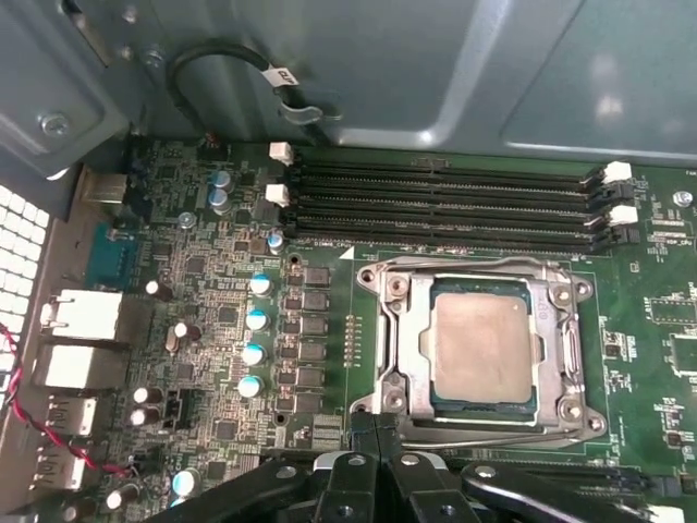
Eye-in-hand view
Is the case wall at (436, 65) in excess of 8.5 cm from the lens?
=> yes
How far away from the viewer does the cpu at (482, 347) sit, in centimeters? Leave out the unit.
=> 17.3
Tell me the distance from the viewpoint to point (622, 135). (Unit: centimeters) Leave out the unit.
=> 18.8
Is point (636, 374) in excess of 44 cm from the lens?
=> no
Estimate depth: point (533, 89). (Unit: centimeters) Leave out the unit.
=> 16.3
